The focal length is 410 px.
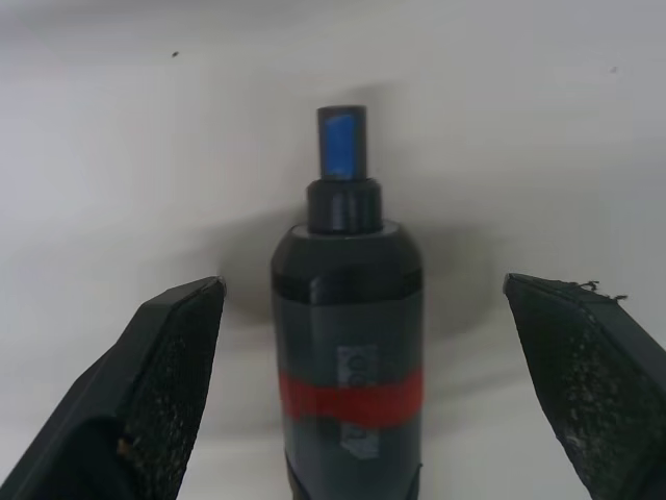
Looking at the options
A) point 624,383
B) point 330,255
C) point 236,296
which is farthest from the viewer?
point 236,296

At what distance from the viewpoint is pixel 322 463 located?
91 mm

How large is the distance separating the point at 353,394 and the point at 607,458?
45 millimetres

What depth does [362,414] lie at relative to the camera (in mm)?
87

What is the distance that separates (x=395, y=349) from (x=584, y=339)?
0.115 ft

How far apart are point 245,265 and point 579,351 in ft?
0.249

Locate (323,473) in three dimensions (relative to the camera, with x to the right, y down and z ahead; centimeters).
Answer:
(-0.2, 4.9, 9.1)

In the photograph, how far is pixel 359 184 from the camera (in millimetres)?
86

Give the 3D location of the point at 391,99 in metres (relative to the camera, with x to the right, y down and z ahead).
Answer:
(0.014, -0.037, 0.097)

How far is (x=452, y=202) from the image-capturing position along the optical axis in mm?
105

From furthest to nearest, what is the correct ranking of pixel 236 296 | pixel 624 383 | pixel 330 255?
pixel 236 296
pixel 330 255
pixel 624 383

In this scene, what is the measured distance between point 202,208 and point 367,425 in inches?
2.54

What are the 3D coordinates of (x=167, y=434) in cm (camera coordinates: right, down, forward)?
(-2.8, 3.0, 6.7)

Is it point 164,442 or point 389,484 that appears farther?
point 389,484

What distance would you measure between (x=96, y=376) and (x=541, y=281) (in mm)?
87

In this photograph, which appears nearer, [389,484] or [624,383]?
[624,383]

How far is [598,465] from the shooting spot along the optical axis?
6.8 centimetres

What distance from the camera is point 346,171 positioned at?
86 mm

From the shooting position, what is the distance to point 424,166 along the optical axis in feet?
0.335

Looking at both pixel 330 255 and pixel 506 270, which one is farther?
pixel 506 270

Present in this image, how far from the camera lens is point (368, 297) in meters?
0.084

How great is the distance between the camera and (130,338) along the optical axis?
2.64 inches

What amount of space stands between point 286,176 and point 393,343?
1.87 inches
